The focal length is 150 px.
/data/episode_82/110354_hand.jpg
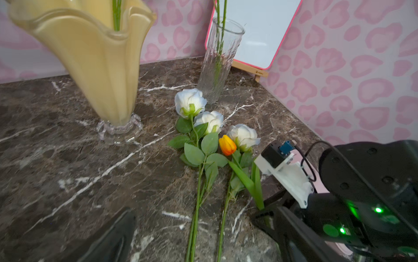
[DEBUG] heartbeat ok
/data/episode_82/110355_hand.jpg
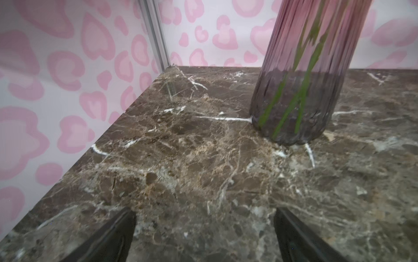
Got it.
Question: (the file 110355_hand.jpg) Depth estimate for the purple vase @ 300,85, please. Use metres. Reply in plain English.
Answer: Its depth is about 0.158 m.

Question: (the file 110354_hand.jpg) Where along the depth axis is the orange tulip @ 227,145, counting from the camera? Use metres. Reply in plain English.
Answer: Estimated at 0.336 m.

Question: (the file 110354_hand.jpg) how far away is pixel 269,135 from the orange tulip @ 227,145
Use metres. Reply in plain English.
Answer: 0.189 m

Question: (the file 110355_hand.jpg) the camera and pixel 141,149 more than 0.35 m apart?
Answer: Nope.

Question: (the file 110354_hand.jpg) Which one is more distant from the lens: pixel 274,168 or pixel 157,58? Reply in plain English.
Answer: Pixel 157,58 sits farther back.

